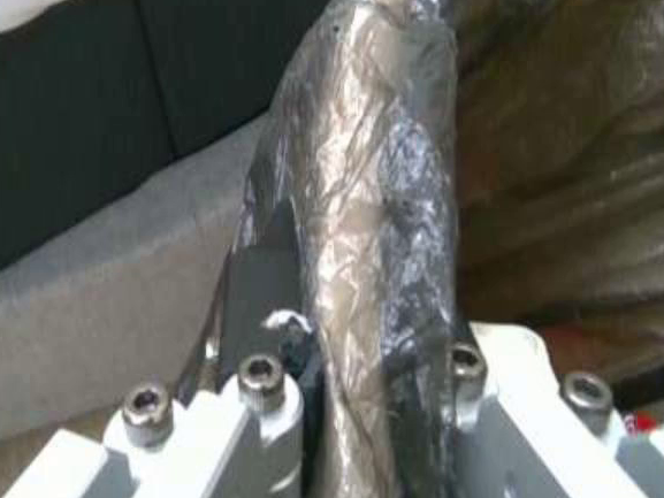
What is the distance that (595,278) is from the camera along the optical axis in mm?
235

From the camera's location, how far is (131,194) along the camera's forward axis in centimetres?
38.3

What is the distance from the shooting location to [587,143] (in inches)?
8.64

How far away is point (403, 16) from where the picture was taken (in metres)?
0.12

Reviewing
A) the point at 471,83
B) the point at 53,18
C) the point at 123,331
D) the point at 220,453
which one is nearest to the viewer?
the point at 220,453

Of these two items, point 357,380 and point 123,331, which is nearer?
point 357,380

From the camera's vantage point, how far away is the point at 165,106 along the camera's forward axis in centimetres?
36.3

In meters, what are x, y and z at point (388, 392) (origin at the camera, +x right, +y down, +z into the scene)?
(0.010, 0.020, 0.105)

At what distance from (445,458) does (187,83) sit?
0.31 metres

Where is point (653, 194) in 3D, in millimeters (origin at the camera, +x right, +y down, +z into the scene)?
(116, -15, 224)

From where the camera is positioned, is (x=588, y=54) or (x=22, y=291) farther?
(x=22, y=291)

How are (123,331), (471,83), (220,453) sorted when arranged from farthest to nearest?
(123,331)
(471,83)
(220,453)

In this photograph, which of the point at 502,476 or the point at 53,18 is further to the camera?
the point at 53,18

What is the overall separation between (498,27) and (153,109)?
237mm

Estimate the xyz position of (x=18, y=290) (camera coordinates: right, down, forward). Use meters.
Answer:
(-0.211, 0.021, 0.354)

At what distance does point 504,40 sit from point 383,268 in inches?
4.33

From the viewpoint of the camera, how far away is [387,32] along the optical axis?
4.77 inches

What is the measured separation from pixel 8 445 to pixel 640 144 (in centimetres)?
47.4

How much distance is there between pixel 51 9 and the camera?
0.27 meters

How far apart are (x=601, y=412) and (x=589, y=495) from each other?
22mm

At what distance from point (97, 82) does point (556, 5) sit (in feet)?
0.80

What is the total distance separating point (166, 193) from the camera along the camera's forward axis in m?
0.39

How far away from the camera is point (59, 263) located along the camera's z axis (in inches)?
14.13
